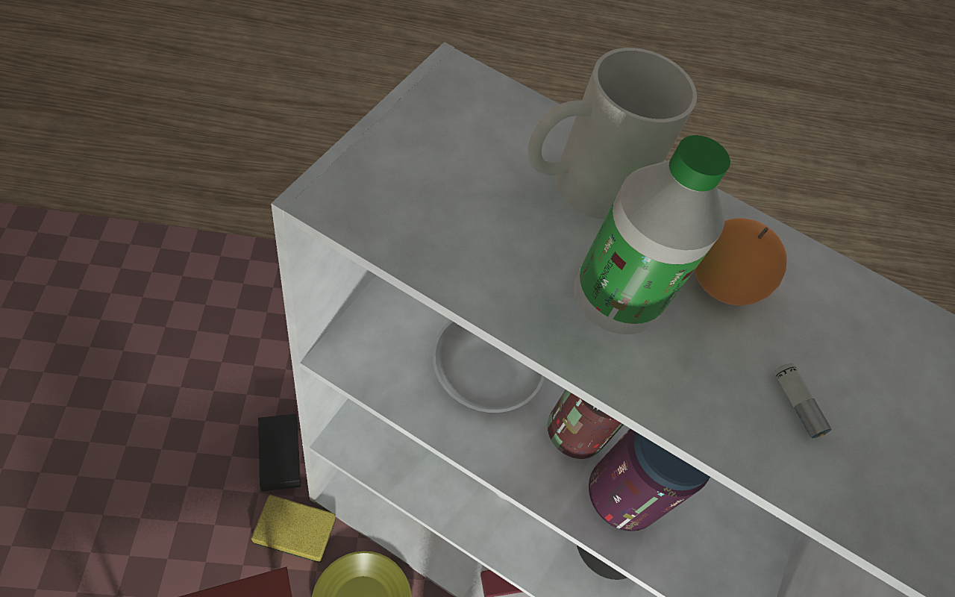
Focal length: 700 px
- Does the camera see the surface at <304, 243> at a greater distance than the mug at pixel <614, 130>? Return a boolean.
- true
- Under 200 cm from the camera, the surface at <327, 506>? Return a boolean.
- true
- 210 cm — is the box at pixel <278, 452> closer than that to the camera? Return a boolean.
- true
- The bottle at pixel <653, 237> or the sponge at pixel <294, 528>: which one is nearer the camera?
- the bottle
